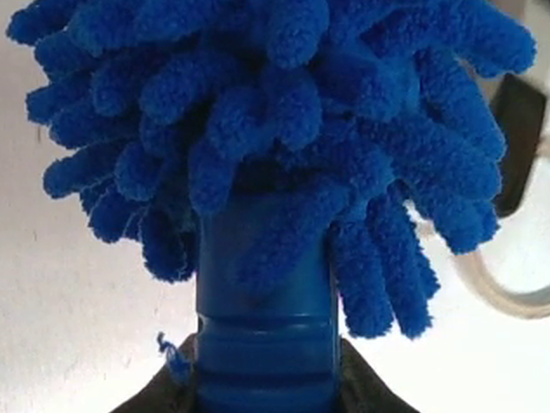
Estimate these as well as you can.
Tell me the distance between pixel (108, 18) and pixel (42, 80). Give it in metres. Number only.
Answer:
0.194
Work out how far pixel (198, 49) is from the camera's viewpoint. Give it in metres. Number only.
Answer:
0.102
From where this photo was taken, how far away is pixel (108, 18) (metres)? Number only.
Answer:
0.101
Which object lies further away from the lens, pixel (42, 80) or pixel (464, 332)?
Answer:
pixel (464, 332)
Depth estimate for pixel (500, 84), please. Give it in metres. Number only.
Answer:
0.293
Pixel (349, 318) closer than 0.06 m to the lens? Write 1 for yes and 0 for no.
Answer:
0
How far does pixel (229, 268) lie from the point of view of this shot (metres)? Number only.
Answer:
0.108
